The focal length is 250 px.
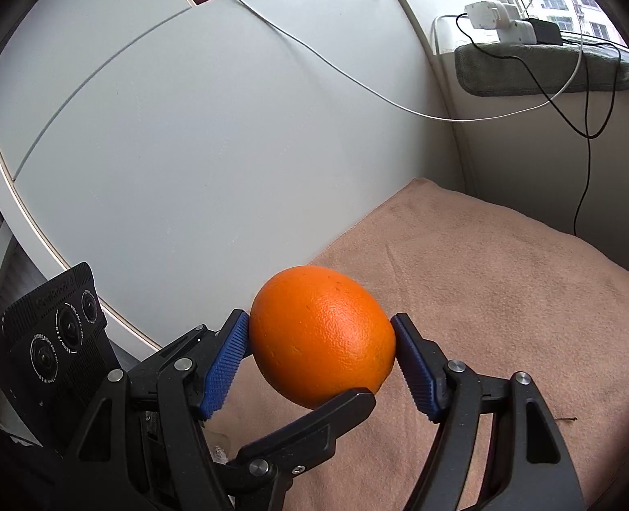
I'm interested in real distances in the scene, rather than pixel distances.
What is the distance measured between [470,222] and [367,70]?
0.249 metres

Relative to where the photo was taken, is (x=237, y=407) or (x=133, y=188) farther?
(x=237, y=407)

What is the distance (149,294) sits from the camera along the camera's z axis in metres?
0.268

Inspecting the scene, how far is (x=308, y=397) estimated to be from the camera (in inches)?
3.39

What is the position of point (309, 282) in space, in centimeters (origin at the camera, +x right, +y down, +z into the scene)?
(-0.2, 1.1, 10.2)

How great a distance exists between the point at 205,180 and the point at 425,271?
0.264 m

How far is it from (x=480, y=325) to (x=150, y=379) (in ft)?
0.773

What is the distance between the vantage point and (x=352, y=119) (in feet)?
0.973

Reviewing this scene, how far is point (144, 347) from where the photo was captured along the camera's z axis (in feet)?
0.923

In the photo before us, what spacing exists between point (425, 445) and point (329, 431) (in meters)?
0.135

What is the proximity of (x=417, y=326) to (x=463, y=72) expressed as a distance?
1.260 ft

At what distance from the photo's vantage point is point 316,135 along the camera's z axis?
0.939 ft

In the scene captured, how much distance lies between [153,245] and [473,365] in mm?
348

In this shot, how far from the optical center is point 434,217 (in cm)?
30.3

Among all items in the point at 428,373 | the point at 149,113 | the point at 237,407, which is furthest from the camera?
the point at 237,407

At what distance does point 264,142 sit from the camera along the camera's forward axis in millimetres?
263

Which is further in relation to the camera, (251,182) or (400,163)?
(400,163)

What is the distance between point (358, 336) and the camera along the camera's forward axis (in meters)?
0.090

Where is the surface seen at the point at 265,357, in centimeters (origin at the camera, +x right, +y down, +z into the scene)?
(-2.0, 4.2, 9.5)

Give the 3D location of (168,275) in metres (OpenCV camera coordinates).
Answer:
(-0.182, 0.026, 0.272)

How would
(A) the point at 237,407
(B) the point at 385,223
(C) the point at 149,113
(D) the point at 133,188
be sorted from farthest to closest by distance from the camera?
(B) the point at 385,223 → (A) the point at 237,407 → (D) the point at 133,188 → (C) the point at 149,113

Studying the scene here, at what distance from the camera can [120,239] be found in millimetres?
227

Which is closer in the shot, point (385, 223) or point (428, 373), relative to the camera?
point (428, 373)
